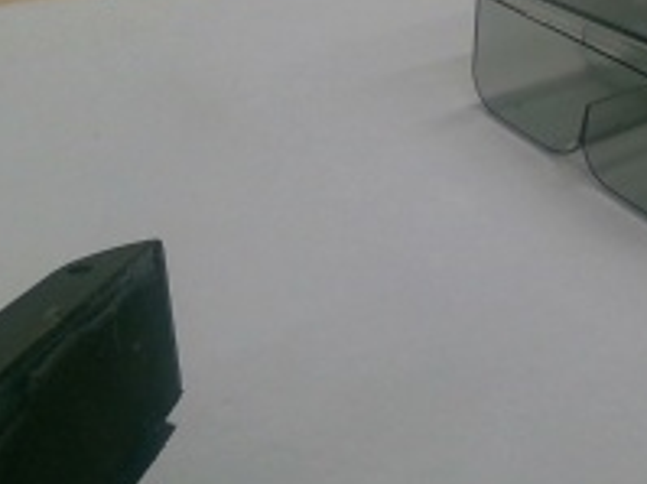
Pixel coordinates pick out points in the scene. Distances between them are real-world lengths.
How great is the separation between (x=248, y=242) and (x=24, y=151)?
9.8 centimetres

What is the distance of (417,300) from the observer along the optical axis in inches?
7.68

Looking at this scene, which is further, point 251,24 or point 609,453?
point 251,24

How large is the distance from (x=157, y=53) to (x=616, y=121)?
20.4 cm

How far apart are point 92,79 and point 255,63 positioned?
2.60 inches

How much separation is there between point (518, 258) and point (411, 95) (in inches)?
4.27

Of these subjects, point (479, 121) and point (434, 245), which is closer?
point (434, 245)

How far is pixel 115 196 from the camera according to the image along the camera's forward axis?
0.24m

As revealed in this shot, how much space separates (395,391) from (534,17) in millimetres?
145

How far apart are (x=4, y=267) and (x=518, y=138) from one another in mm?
176

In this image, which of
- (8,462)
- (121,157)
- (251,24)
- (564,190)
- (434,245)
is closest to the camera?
(8,462)

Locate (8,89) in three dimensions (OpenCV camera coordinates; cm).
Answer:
(-12.3, -6.1, 30.5)

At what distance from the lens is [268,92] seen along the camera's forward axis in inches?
11.70

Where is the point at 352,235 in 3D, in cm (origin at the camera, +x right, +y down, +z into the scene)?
(1.0, -0.2, 21.9)

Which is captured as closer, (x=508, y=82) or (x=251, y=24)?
(x=508, y=82)

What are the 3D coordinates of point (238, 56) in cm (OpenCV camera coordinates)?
(-3.6, -8.2, 32.4)

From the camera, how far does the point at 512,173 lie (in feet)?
0.80

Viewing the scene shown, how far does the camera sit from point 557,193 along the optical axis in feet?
0.76

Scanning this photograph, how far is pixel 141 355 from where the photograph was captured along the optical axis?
0.09 metres

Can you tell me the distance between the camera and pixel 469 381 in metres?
0.17

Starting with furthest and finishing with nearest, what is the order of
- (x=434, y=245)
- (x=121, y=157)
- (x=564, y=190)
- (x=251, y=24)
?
(x=251, y=24) → (x=121, y=157) → (x=564, y=190) → (x=434, y=245)

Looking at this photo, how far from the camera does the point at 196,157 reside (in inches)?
10.19

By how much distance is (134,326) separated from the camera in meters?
0.08
